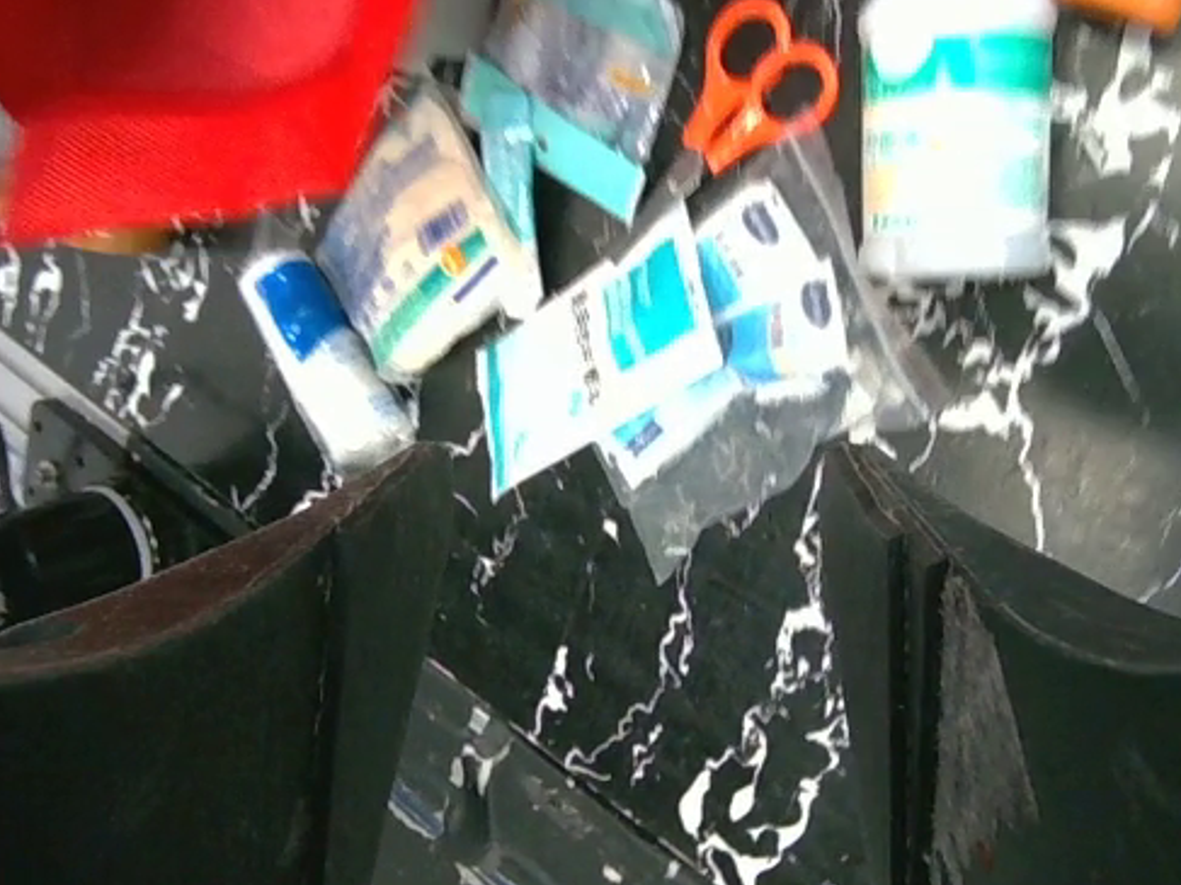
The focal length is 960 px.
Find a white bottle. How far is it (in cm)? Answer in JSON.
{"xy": [956, 27], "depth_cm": 20.9}
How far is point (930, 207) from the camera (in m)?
0.216
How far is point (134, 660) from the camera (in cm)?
6.3
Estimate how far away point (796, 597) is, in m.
0.294
